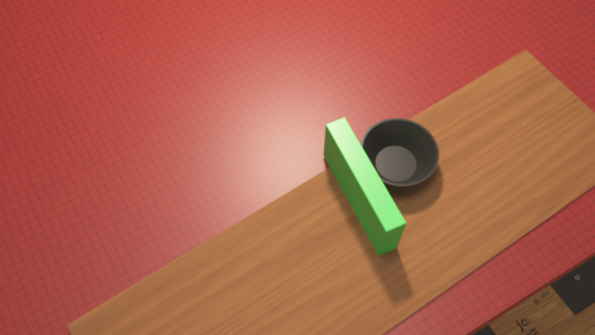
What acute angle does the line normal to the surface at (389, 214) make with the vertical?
~0 deg
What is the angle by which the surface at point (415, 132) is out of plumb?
~33 deg
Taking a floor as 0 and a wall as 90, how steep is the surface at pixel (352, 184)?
~90 deg
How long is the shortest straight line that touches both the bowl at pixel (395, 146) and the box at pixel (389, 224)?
~0.5 cm
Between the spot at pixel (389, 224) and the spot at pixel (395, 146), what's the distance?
~15.5 cm
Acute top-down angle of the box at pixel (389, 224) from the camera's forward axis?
~25 deg
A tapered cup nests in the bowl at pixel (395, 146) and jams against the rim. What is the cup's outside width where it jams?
~8.9 cm
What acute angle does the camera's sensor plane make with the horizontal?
~29 deg
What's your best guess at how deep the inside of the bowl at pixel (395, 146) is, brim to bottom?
~3.0 cm
